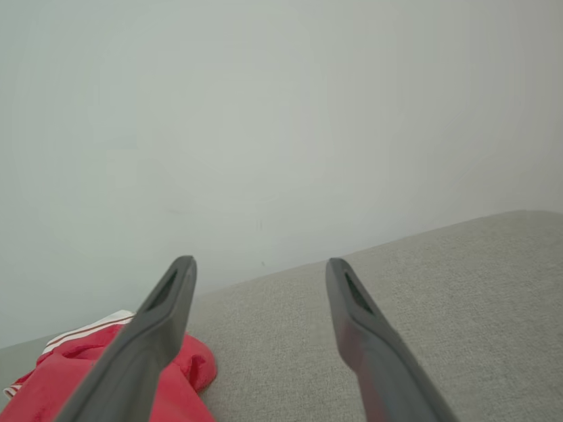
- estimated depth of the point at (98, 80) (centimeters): 64
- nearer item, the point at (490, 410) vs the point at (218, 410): point at (490, 410)
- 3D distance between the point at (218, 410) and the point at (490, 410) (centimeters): 19
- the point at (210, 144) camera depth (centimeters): 66
